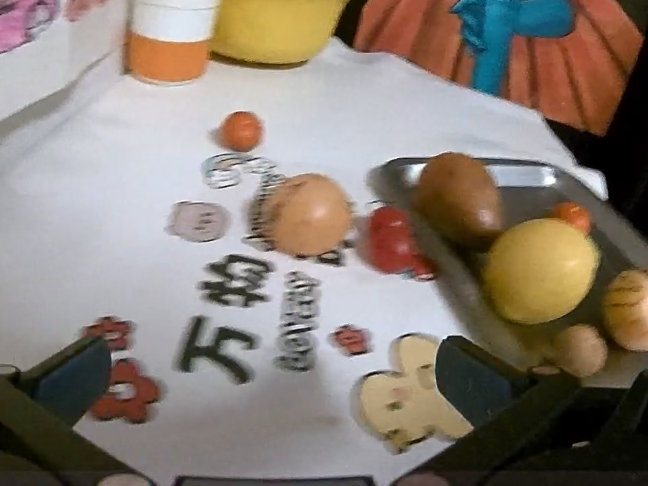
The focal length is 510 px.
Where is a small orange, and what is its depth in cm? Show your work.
Pixel: (240, 132)
Endpoints: (219, 131), (262, 131)
Size in the image = 262 - 219 = 43 px
Actual size: about 3.1 cm
Depth = focal length * actual size / size in the image = 510 * 3.1 / 43 = 36.8 cm
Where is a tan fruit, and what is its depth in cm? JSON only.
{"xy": [644, 311], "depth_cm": 22.7}
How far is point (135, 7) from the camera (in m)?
0.42
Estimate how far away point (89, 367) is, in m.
0.12
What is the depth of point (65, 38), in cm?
30.8
